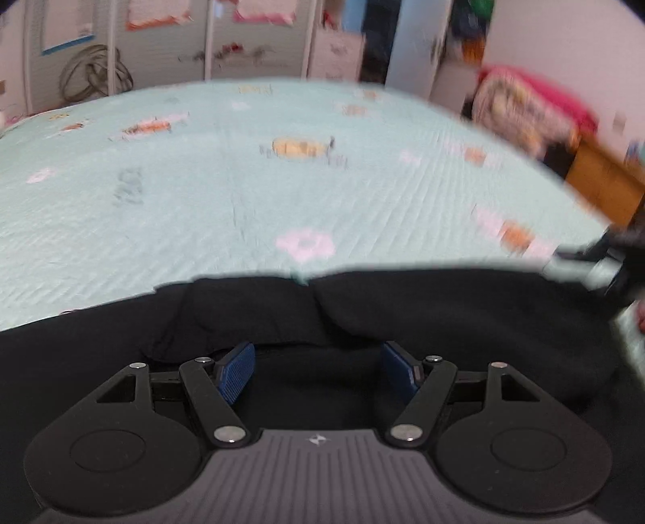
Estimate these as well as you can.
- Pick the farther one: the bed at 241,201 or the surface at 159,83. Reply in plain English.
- In terms of distance to the camera, between the bed at 241,201 and the surface at 159,83 the larger belongs to the surface at 159,83.
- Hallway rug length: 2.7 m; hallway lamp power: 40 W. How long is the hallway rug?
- The hallway rug is 2.7 m long.
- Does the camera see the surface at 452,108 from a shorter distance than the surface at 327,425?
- No
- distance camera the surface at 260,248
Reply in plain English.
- The estimated depth of the surface at 260,248 from the camera is 257 millimetres.
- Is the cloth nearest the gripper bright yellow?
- No, the cloth nearest the gripper is black.
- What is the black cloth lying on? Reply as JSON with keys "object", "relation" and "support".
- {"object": "black cloth", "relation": "on", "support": "pale green patterned bedcover"}
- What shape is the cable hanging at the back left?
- It is coiled into a rough loop.
